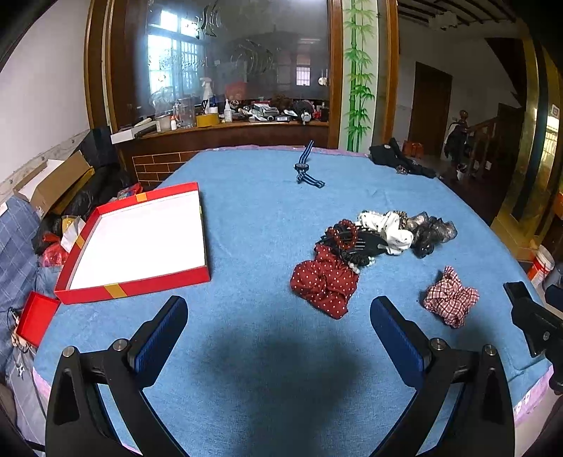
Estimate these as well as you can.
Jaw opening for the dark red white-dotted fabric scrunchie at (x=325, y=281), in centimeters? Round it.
approx. 7 cm
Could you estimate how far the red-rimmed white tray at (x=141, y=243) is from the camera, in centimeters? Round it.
approx. 31 cm
